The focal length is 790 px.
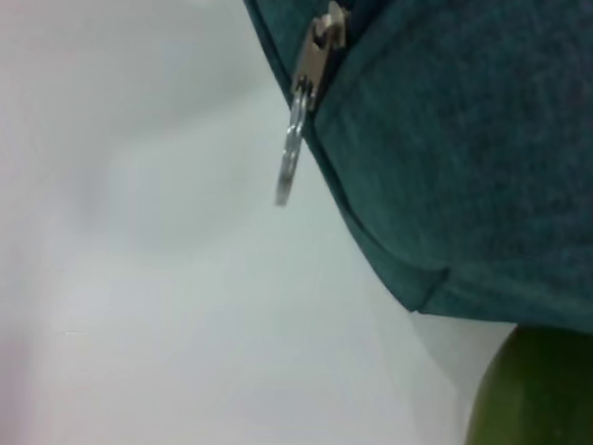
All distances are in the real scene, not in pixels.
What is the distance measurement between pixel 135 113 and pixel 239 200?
52 mm

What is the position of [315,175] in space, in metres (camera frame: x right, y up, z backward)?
(0.007, 0.017, -0.277)

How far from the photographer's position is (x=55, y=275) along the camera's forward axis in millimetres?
285

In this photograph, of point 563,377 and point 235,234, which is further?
point 235,234

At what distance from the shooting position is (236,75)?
0.962 ft

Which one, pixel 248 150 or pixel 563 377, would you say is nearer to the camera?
pixel 563 377

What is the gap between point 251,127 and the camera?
28.7 cm

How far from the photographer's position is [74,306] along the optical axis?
0.923ft

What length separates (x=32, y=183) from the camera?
0.296m

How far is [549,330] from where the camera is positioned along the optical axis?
21.7 centimetres

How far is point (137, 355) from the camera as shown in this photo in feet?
0.897

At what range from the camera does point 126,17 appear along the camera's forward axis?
1.005ft

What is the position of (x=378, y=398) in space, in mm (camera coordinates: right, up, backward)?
(27, -57, -256)

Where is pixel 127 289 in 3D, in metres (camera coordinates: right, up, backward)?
(-0.058, -0.023, -0.280)

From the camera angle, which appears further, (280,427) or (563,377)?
(280,427)

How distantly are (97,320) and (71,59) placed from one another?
0.328ft

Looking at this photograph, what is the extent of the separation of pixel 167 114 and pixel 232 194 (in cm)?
4.0

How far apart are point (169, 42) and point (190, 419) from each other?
0.137 meters

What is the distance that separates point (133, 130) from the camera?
0.966 feet

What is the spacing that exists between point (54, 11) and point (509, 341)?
21.0cm

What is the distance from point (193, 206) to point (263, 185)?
2.6 centimetres
